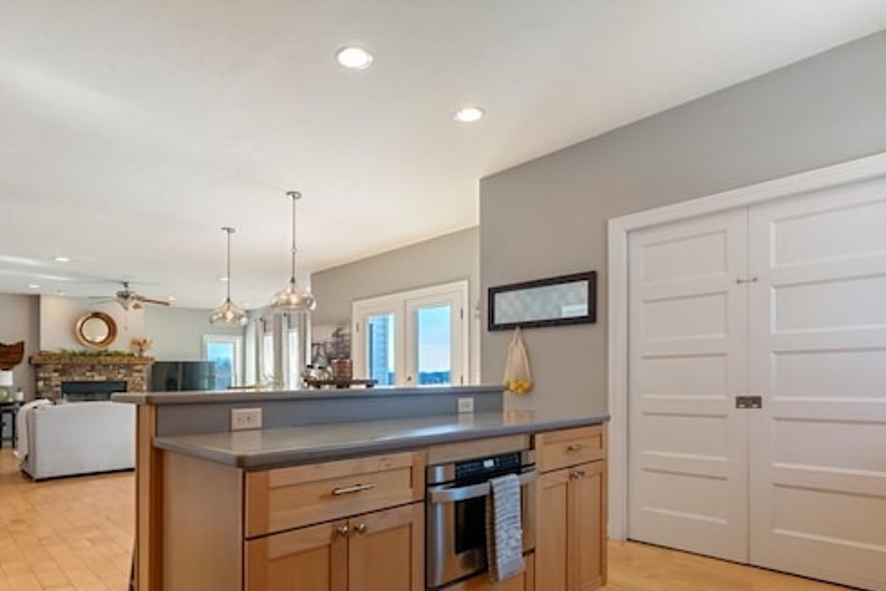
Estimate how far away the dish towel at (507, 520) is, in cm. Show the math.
Opposite edges: (503, 475), (505, 580)
Actual span ~ 37.1 cm
Apparent span = sqrt((505 - 503)**2 + (580 - 475)**2) = 105 px
Focal length ~ 550 px
Distance = focal length * actual span / apparent span = 550 * 37.1 / 105 = 194.3 cm
